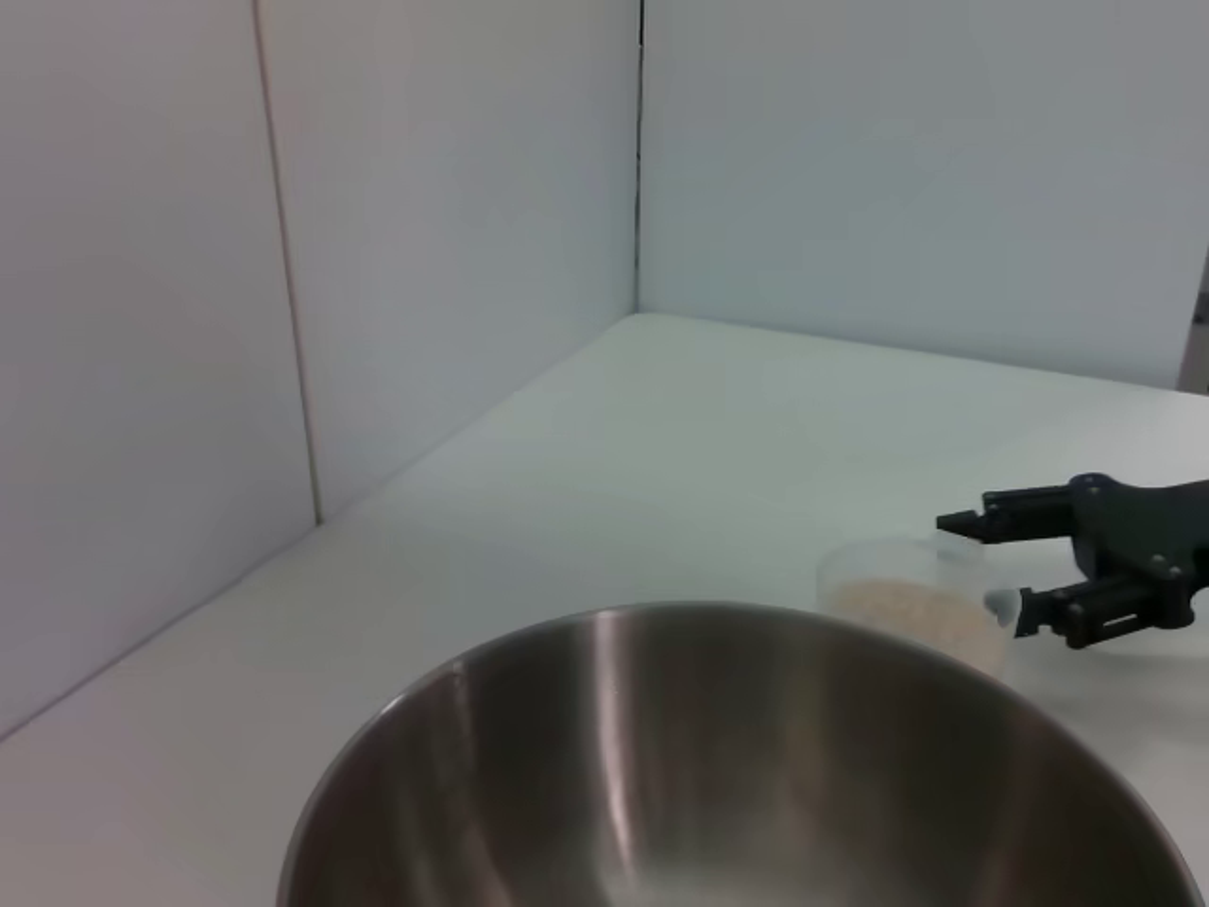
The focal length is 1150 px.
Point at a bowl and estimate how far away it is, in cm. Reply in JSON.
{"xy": [758, 756], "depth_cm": 38.6}
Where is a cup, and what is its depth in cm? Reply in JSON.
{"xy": [917, 605], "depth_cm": 44.0}
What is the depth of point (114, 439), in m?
0.479
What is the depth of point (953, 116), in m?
0.771
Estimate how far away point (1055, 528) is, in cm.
49.3
